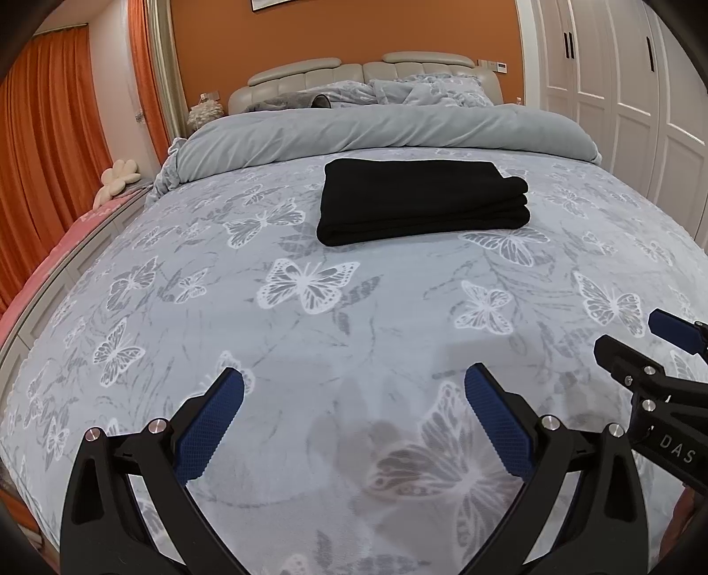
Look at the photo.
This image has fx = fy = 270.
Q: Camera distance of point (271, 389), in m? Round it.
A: ~0.20 m
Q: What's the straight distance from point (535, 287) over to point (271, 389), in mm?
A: ~280 mm
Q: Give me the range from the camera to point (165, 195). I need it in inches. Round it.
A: ~33 in
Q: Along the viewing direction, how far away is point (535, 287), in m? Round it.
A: ~0.25 m
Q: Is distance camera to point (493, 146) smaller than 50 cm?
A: No
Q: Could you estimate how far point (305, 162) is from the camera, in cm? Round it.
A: ~77 cm
